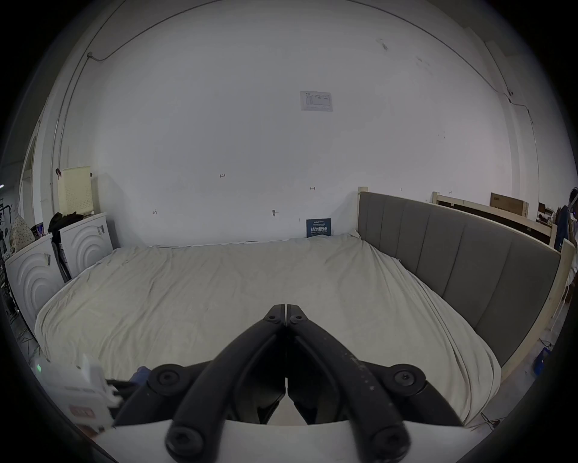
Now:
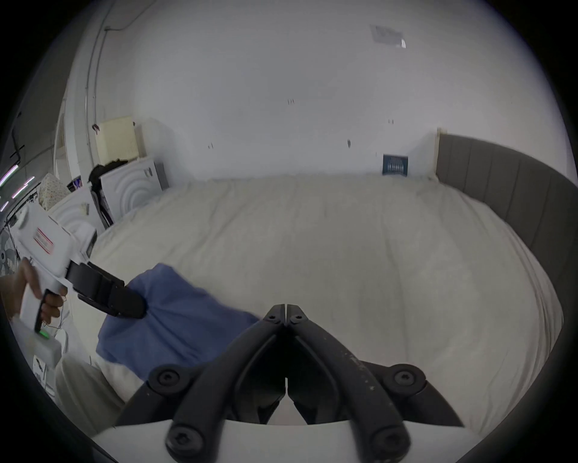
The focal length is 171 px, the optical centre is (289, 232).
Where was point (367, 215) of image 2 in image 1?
[266, 293]
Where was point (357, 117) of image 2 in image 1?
[280, 187]
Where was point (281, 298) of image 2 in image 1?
[190, 362]
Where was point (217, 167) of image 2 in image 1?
[160, 232]
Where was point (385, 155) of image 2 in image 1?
[308, 220]
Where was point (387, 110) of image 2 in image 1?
[308, 178]
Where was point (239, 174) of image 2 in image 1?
[179, 241]
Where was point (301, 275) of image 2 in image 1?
[204, 347]
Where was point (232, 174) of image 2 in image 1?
[173, 241]
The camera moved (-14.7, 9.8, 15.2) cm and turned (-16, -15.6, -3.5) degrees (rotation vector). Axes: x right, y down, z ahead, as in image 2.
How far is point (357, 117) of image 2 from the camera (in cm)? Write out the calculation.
Same point in image 1: (280, 187)
Lens distortion: too large to triangulate
Depth by eye ~ 81.7 cm
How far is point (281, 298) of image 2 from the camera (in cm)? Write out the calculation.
Same point in image 1: (190, 362)
Lens distortion: too large to triangulate
Depth by eye ~ 27.0 cm
